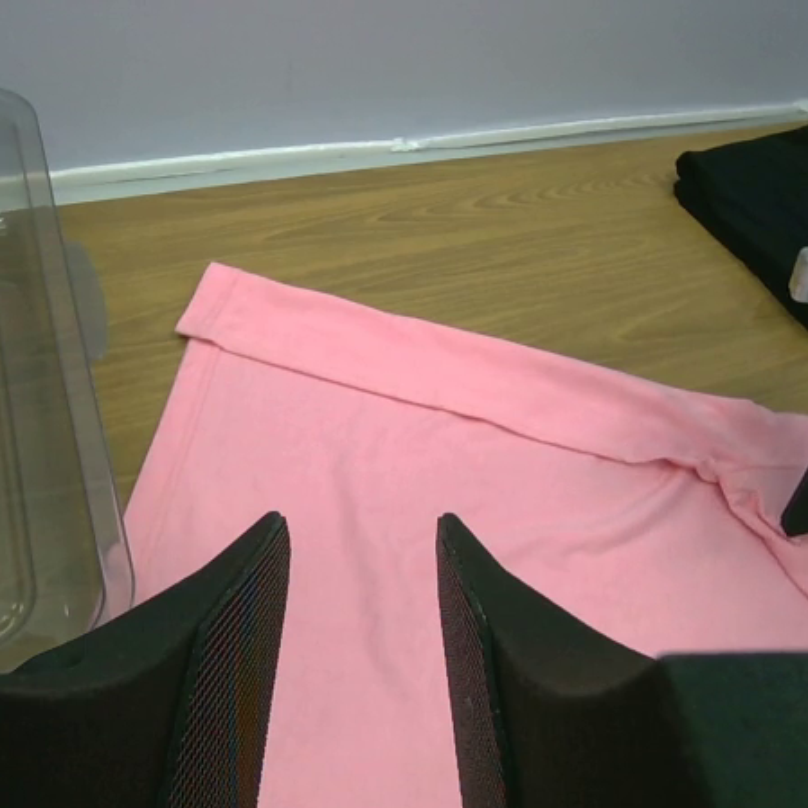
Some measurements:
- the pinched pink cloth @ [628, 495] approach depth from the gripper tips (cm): 19
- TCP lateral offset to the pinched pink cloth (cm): 17 right
